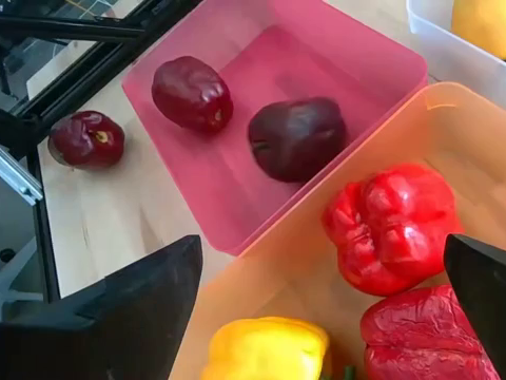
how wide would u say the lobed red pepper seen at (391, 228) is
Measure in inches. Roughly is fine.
about 3 in
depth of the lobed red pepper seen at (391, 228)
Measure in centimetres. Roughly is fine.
about 17 cm
